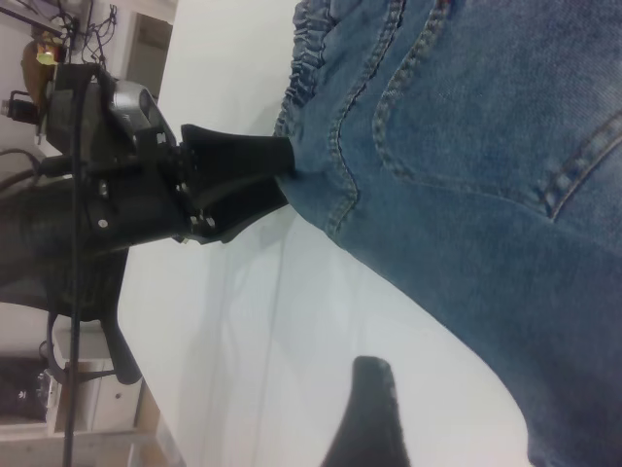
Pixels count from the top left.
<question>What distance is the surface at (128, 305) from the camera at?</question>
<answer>0.798 meters</answer>
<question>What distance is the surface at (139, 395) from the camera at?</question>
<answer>1.950 meters</answer>
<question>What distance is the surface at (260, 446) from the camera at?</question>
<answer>0.464 meters</answer>
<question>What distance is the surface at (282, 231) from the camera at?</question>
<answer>0.466 meters</answer>
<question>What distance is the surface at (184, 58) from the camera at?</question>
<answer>0.709 meters</answer>
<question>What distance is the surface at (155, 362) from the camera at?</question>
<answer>0.688 meters</answer>
